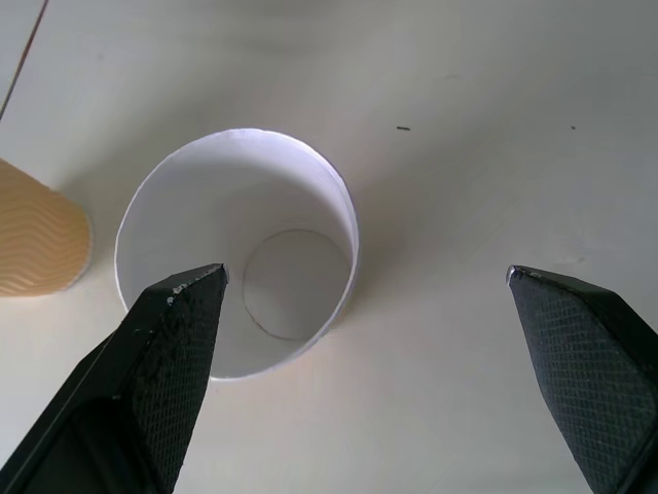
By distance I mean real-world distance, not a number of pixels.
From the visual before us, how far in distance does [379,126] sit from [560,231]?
10.1 centimetres

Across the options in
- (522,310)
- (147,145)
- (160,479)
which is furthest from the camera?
(147,145)

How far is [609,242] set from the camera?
0.19 metres

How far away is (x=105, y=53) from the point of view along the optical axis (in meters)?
0.24

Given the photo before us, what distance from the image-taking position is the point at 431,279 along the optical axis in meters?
0.19

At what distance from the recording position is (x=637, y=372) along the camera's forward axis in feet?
0.20

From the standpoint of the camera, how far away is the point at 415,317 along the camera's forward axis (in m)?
0.19

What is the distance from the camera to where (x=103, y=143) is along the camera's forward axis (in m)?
0.23

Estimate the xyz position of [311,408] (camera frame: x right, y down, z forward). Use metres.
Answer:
(-0.009, 0.075, 0.191)

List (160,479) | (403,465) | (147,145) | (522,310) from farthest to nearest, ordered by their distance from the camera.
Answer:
(147,145)
(403,465)
(522,310)
(160,479)

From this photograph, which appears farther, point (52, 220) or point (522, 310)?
point (52, 220)

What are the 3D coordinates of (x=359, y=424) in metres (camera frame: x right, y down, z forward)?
(0.014, 0.081, 0.187)

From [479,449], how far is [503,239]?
95 mm

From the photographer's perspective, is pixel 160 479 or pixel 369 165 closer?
pixel 160 479

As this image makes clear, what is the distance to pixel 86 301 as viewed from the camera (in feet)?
0.71

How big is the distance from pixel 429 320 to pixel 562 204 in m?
0.09

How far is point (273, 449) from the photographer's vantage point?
0.622 feet

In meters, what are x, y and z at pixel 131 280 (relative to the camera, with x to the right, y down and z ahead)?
(-0.065, 0.011, 0.132)

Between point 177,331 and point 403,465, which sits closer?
point 177,331

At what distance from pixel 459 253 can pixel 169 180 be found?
0.430 ft

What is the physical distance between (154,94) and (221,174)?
12.6 centimetres

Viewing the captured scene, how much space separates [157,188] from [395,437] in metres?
0.14

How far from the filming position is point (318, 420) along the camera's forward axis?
189 millimetres
